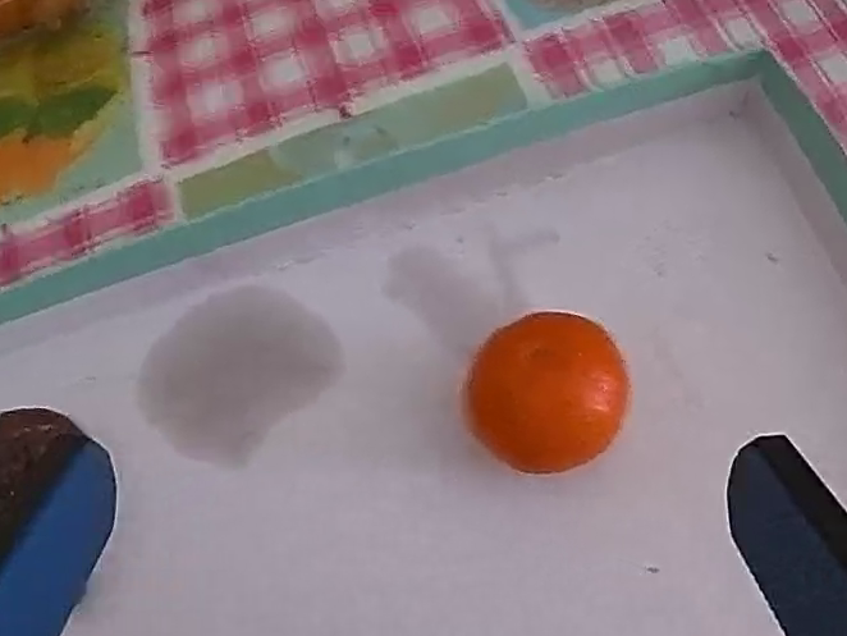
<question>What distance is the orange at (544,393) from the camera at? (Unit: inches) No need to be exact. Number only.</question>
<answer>7</answer>
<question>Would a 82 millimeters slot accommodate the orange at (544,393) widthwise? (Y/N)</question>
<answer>Y</answer>
